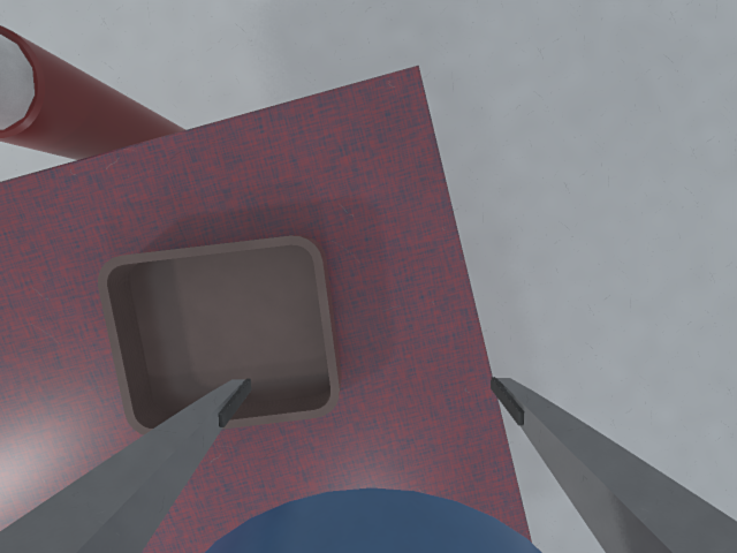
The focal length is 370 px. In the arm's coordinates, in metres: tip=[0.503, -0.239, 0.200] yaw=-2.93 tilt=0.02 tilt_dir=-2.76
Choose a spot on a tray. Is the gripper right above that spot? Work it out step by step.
Tray: pixel (223, 330)
Spot straight below the gripper: (365, 301)
Error right in the image ≈ -0.132 m
Error up in the image ≈ -0.025 m
Image right, in the arm's axes = (cos(yaw), sin(yaw)) = (cos(-2.93), sin(-2.93)) = (-0.978, -0.210)
Image up, in the arm's axes = (-sin(yaw), cos(yaw)) = (0.210, -0.978)
Move = error right · image right + error up · image up = -0.132 · (-0.978, -0.210) + (-0.025) · (0.210, -0.978) = (0.124, 0.052) m
New position = tip + move = (0.503, -0.239) + (0.124, 0.052) = (0.627, -0.187) m
Length of the move = √(0.124² + 0.052²) = 0.134 m
Lined up (within 0.02 m)? 0.134 ≥ 0.02, so no
